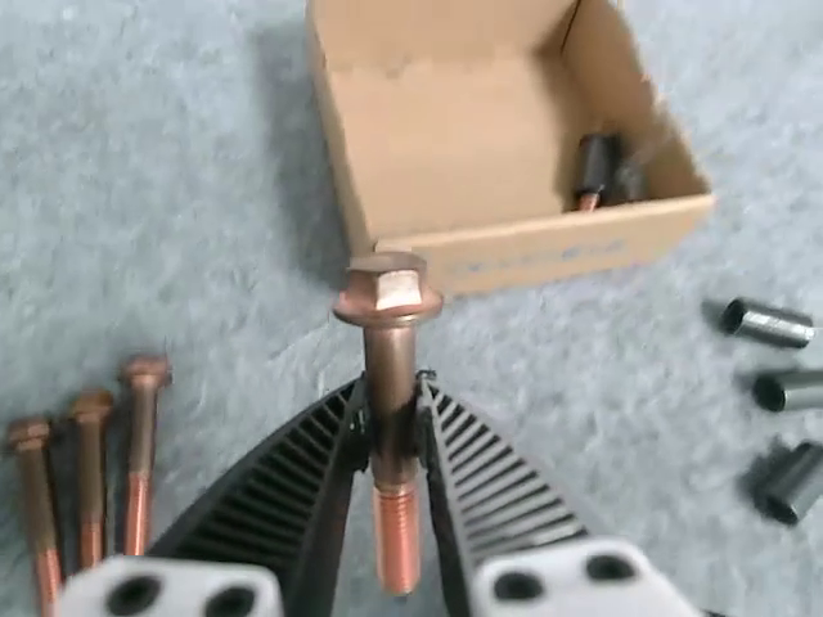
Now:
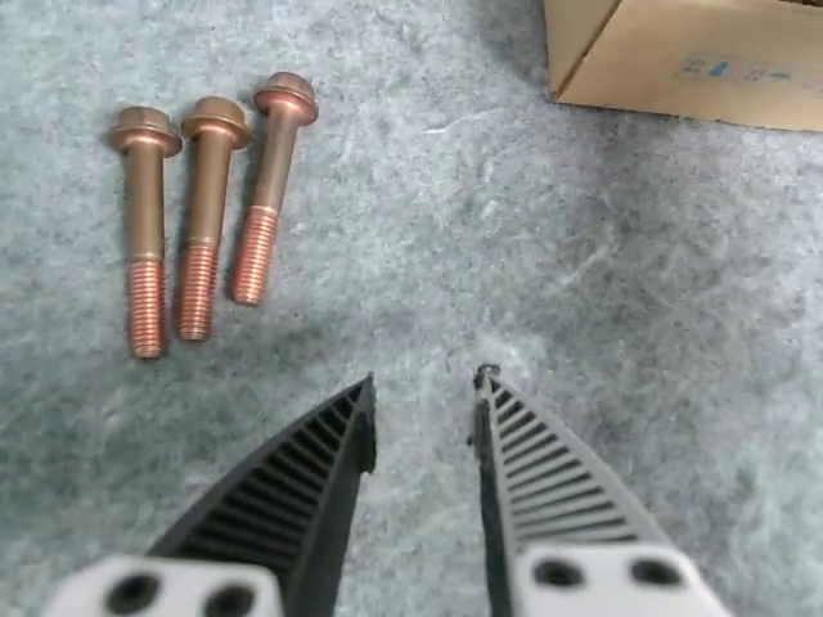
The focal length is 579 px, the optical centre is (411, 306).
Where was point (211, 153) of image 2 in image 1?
[87, 437]
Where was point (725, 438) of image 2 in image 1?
hidden
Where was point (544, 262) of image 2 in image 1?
hidden
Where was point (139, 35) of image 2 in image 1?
[19, 340]
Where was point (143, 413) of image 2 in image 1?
out of view
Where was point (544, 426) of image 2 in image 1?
on the gripper
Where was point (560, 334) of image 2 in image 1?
hidden
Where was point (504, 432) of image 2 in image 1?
on the gripper
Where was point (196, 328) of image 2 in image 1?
hidden
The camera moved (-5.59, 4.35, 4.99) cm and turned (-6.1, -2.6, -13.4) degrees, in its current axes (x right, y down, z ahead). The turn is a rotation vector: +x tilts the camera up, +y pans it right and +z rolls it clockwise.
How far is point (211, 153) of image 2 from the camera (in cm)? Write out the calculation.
Match in image 1: (87, 437)
Lens distortion: small
With the camera's turn undone = (87, 437) rotated by (6.1, 2.6, 13.4) degrees = (110, 299)
Parallax in y = 299 - 153 = 146 px
Pixels from centre = 299 - 306 = -7 px
Depth = (focal length * move down - pixels from centre * move ahead) / parallax = (579 * 4.35 - (-7) * 4.99) / 146 = (2518.65 - (-34.93)) / 146 = 2553.58 / 146 = 17.5 cm
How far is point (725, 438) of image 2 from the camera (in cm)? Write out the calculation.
Match in image 1: hidden, so can't triangulate
Estimated depth: about 18.2 cm
